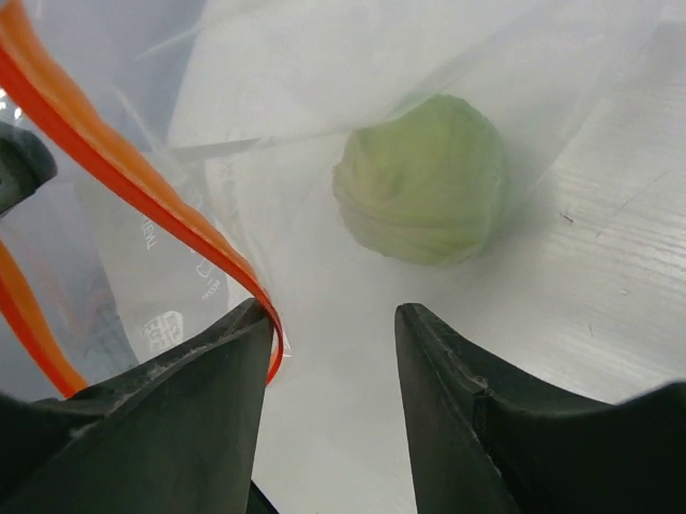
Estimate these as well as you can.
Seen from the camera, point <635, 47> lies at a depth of 25cm.
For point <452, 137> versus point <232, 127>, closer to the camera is point <452, 137>.
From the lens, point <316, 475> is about 36cm away.
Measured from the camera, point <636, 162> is 24cm away.
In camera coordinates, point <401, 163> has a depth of 35cm.
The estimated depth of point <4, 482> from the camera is 4cm.
